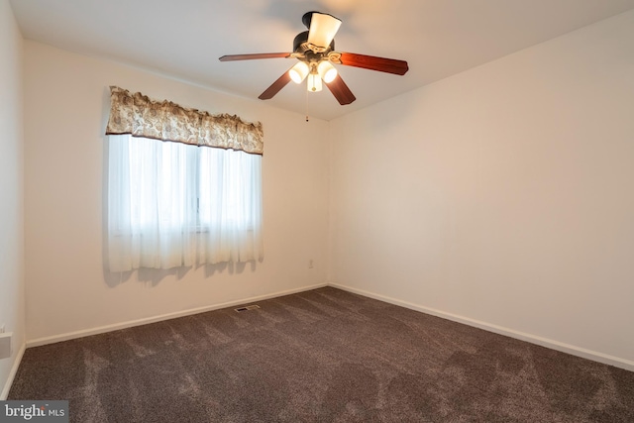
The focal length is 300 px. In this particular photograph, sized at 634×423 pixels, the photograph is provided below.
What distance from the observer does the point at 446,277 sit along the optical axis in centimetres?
314

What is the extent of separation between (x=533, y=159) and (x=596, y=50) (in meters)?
0.87

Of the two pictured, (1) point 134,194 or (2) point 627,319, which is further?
(1) point 134,194

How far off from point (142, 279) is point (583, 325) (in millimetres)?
3842

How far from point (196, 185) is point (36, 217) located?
4.32ft

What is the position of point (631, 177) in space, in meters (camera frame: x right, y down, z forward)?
(2.22, -0.24, 2.11)

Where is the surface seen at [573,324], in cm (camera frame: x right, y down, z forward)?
(201, 89, 234)

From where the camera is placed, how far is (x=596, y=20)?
222 cm

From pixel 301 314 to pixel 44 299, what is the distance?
228 centimetres

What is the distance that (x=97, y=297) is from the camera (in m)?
2.71

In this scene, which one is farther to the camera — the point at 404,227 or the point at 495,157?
the point at 404,227

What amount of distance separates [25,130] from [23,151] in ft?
0.57

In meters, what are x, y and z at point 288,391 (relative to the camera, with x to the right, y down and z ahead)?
(-0.17, 1.12, 1.84)

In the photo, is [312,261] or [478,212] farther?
[312,261]

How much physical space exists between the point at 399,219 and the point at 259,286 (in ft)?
6.39

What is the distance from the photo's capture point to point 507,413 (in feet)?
5.41

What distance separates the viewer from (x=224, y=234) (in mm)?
3406

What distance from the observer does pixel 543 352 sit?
2.36 meters

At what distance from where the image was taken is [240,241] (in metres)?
3.54

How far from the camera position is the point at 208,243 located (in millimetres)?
3332

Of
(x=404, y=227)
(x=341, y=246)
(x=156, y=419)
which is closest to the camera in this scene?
(x=156, y=419)

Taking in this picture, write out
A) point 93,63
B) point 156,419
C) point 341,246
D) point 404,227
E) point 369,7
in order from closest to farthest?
point 156,419 < point 369,7 < point 93,63 < point 404,227 < point 341,246

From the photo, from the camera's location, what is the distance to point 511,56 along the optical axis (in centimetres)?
266
